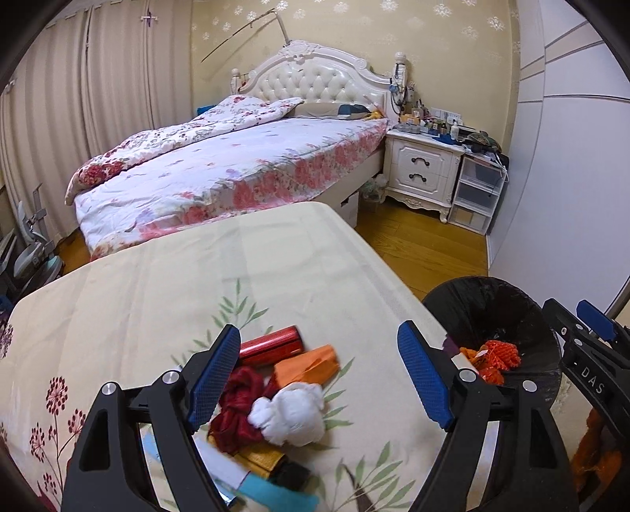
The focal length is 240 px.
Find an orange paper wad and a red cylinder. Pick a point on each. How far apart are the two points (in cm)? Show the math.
Orange paper wad: at (308, 366), depth ≈ 16.9 cm
Red cylinder: at (271, 344), depth ≈ 17.7 cm
Difference in the image plane ≈ 3.2 cm
Depth difference = 17.7 − 16.9 = 0.8 cm
Total distance = √(difference in the image plane² + depth difference²) = √(3.2² + 0.8²) = 3.3 cm
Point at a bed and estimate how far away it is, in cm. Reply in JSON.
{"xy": [236, 165], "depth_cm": 65.4}
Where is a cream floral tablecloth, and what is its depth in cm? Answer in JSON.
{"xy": [165, 299], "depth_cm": 23.6}
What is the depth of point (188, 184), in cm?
54.1
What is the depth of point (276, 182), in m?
0.72
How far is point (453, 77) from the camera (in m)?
1.19
